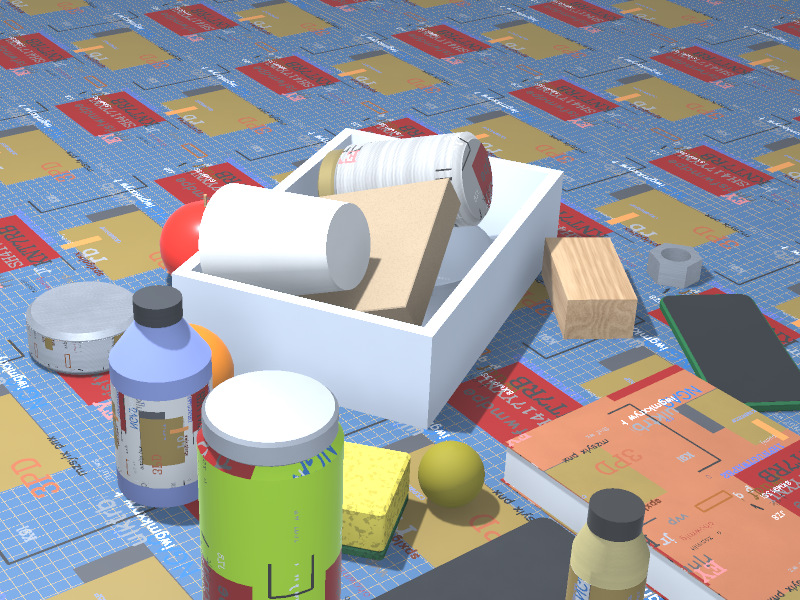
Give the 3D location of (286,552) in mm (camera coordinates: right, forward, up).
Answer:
(-59, 758, -132)

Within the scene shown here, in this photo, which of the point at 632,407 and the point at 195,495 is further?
the point at 632,407

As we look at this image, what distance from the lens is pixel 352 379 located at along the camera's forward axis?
39.95 inches

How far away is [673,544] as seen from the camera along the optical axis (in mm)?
861

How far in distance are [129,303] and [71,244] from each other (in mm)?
179

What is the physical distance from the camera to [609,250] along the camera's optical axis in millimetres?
1180

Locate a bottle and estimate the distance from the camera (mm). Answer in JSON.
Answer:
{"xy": [610, 549], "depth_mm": 773}

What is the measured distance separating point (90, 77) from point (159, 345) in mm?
761

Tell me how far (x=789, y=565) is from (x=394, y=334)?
0.30 m

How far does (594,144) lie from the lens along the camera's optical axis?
1.46 meters

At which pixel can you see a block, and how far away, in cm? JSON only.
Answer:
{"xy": [588, 288], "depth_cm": 112.2}

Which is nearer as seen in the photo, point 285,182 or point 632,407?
point 632,407

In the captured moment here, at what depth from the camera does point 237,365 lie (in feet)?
3.45

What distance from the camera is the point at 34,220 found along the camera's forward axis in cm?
126.5

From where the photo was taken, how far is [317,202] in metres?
1.02

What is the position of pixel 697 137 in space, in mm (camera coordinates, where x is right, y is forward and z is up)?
(304, 1483, 166)

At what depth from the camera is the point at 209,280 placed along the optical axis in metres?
1.03

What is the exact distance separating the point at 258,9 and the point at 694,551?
3.652 ft
